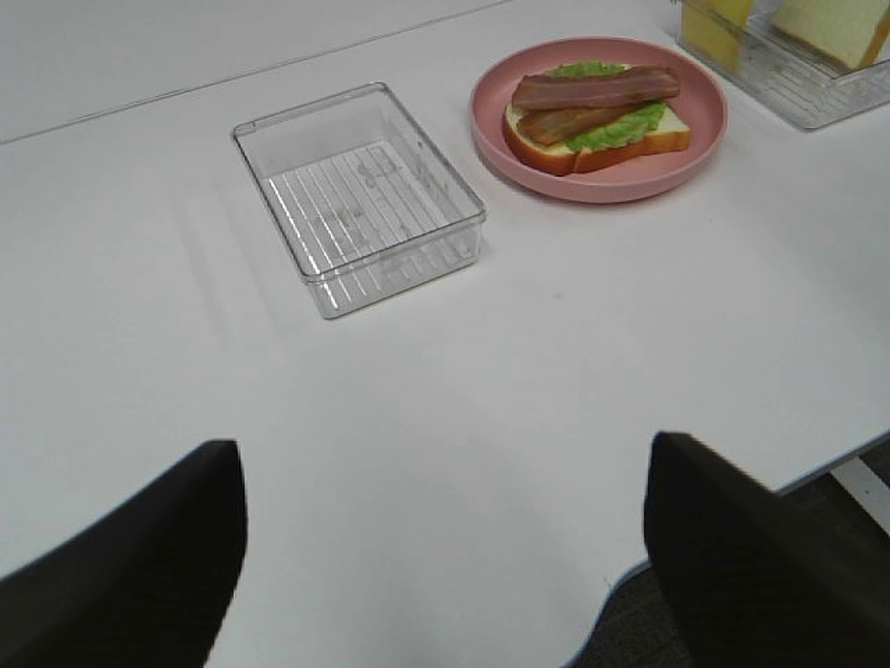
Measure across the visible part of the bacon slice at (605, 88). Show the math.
Real size: about 13.6 cm
Edges: (511, 96), (678, 82)
Size in the image = sqrt((678 - 511)^2 + (96 - 82)^2) = 168 px
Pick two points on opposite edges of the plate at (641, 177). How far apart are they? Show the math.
Real size: about 20.4 cm
Edges: (472, 120), (726, 120)
Size in the image = 726 - 472 = 254 px
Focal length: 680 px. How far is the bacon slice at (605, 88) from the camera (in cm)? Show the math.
Depth = focal length * real size / size in the image = 680 * 13.6 / 168 = 55.0 cm
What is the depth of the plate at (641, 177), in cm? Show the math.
Depth = focal length * real size / size in the image = 680 * 20.4 / 254 = 54.6 cm
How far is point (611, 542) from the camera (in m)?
0.362
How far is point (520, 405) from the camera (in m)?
0.419
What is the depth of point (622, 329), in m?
0.453
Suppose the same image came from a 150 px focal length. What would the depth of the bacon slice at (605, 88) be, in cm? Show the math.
Depth = focal length * real size / size in the image = 150 * 13.6 / 168 = 12.1 cm
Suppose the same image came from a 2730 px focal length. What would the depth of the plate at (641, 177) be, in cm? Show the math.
Depth = focal length * real size / size in the image = 2730 * 20.4 / 254 = 219.3 cm
